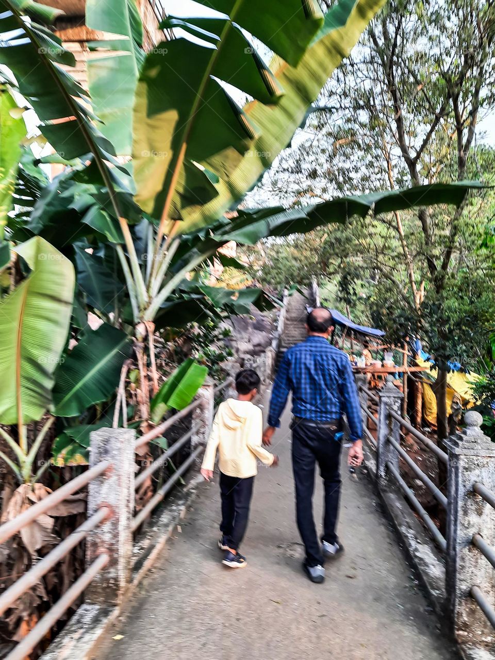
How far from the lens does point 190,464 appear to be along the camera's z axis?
6449 millimetres

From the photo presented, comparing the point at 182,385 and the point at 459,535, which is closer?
the point at 459,535

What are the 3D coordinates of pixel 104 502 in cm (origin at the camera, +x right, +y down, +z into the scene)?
(-91, 111, 327)

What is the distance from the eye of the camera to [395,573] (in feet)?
13.2

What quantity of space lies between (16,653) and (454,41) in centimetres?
938

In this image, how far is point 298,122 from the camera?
4.27 meters

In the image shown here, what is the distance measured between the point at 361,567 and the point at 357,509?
1.45 m

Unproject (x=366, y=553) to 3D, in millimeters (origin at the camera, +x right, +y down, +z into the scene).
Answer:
(1019, 1912, 4371)

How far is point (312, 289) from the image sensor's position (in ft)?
88.5

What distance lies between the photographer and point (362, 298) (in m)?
11.0

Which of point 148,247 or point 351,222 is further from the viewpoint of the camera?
point 351,222

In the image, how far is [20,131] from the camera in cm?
391

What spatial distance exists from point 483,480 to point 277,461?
1475mm

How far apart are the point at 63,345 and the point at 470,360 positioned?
23.0 feet

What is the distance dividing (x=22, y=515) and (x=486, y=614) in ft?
8.20

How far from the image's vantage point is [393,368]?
1503 cm

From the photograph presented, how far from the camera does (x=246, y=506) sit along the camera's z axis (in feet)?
12.9

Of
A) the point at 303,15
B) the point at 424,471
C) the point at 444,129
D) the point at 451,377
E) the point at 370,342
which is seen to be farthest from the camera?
the point at 370,342

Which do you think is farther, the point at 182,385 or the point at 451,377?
the point at 451,377

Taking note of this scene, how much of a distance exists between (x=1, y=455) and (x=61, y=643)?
1423 millimetres

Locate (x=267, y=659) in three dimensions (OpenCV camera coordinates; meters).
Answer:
(0.11, 1.85, 2.87)

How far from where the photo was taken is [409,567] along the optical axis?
13.6ft

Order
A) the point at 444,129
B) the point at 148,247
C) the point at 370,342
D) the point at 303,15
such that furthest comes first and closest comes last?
the point at 370,342 > the point at 444,129 > the point at 148,247 > the point at 303,15
